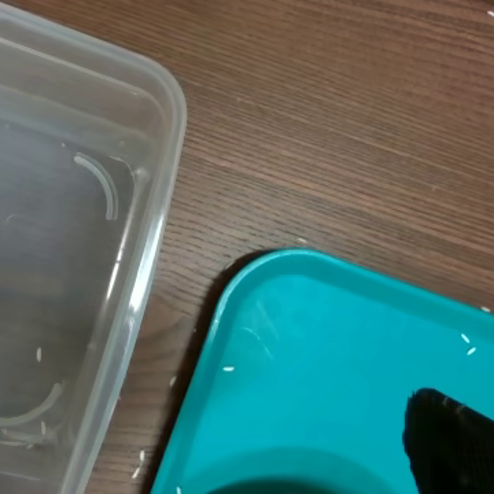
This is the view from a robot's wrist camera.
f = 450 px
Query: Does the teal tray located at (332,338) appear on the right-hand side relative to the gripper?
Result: yes
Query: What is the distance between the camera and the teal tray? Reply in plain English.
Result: From the lens, the teal tray is about 262 mm away.
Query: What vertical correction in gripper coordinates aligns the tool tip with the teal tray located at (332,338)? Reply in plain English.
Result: The gripper's vertical error to the teal tray located at (332,338), expressed in its own frame, is 90 mm down.
